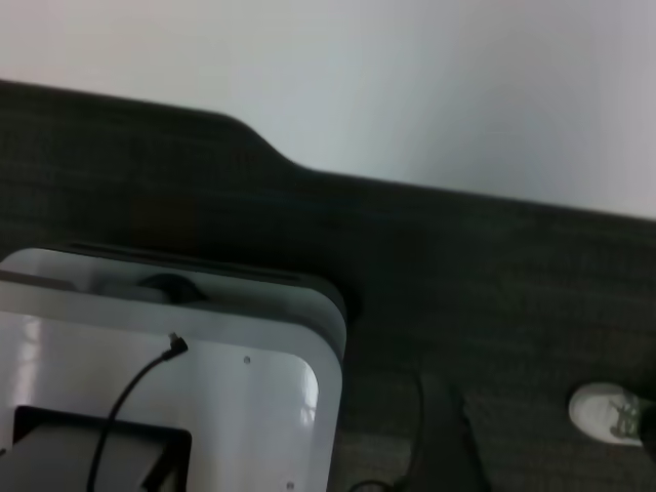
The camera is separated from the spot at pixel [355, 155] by three hundred sixty-nine millimetres.
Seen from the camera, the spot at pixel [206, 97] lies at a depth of three hundred sixty-six millimetres.
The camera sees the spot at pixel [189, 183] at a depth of three hundred ninety-four millimetres.
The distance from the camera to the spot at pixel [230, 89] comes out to three hundred sixty-four millimetres.
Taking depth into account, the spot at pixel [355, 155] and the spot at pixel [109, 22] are one hundred sixty millimetres apart.
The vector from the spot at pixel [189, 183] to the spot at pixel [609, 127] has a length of two hundred fifty-three millimetres.
